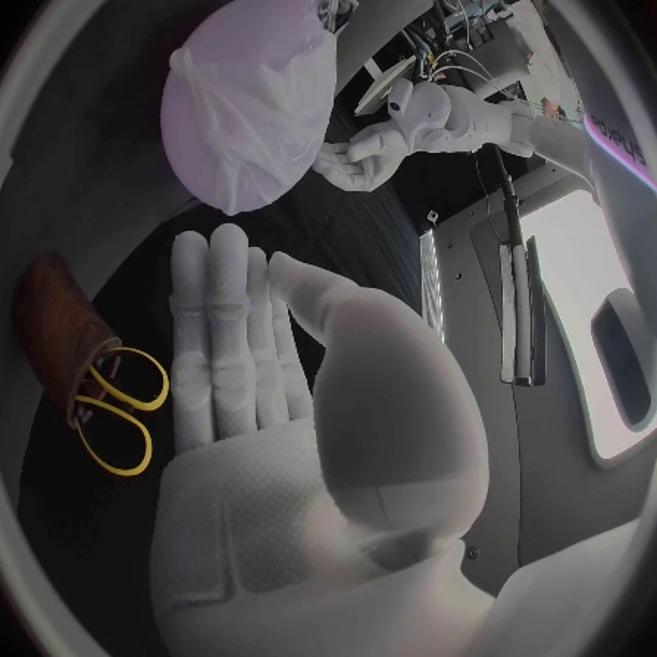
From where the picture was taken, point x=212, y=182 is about 126 millimeters away.
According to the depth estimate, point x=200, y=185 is 132 millimeters from the camera.
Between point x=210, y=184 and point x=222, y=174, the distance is 21 millimeters.
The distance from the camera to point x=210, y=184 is 128 millimeters.
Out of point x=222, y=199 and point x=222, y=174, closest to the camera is point x=222, y=174.
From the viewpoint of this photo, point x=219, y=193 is 136 millimeters away.
